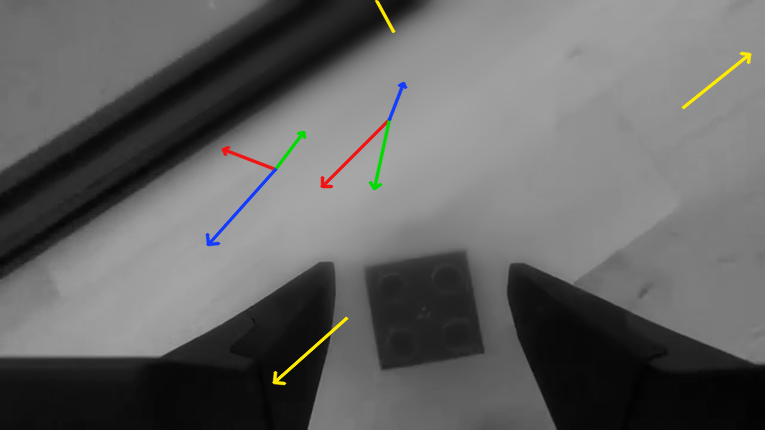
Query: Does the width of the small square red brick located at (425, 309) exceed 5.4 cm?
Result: no
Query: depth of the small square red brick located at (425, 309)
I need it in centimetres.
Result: 11.0
